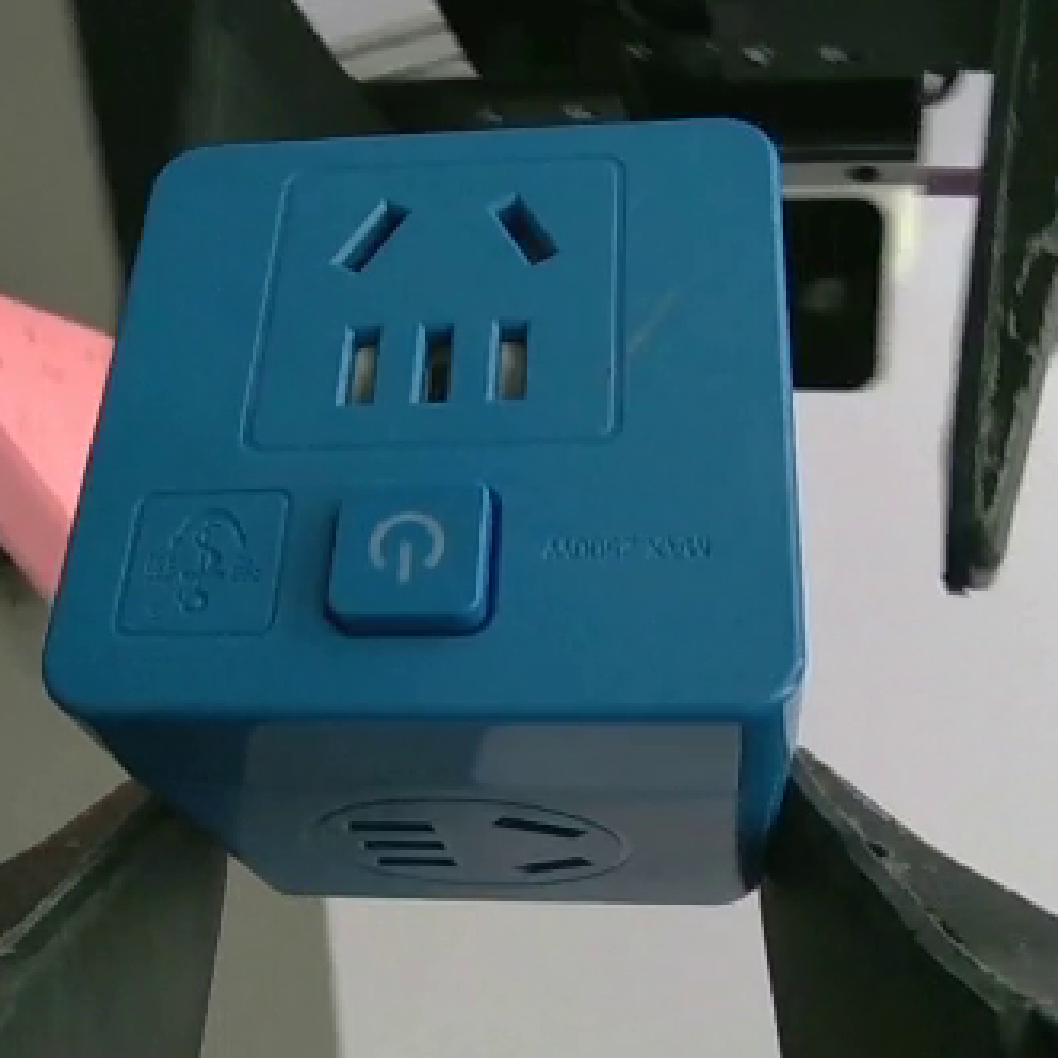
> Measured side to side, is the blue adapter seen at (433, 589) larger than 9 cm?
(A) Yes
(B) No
B
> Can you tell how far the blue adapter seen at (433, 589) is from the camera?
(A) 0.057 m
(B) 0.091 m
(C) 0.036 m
B
